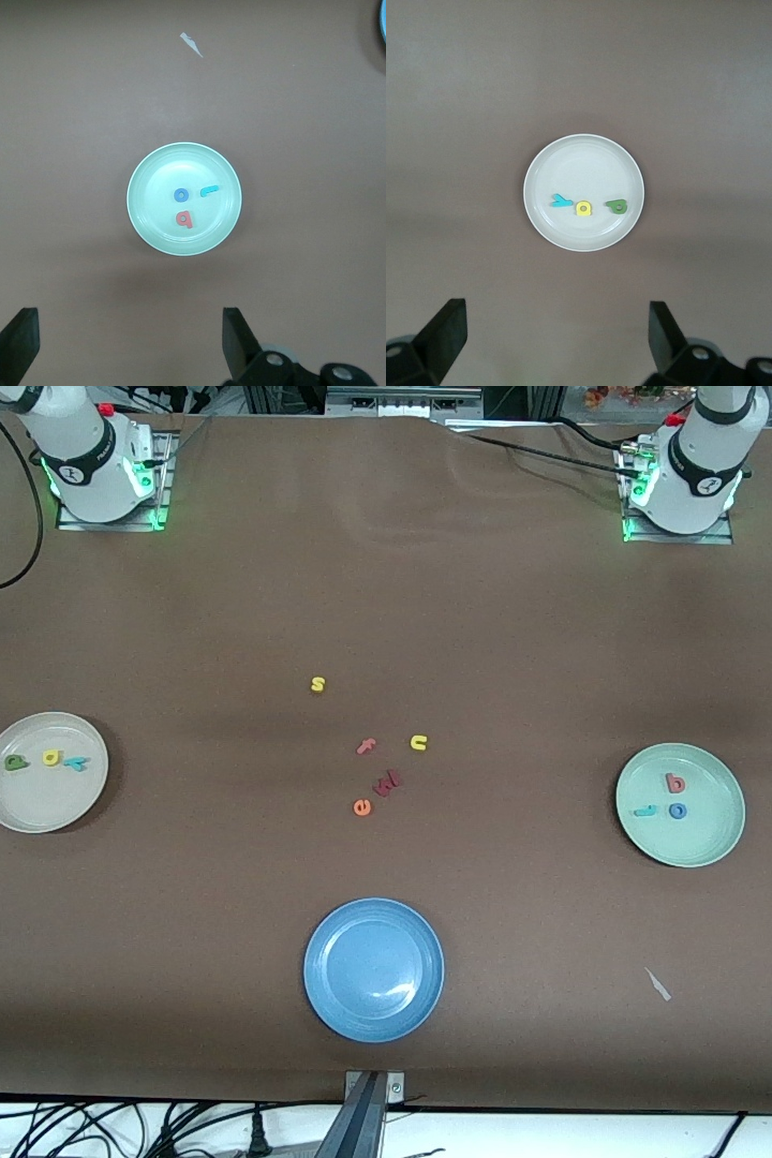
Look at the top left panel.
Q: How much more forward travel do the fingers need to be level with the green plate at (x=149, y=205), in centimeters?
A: 39.5 cm
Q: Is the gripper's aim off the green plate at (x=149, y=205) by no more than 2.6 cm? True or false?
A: true
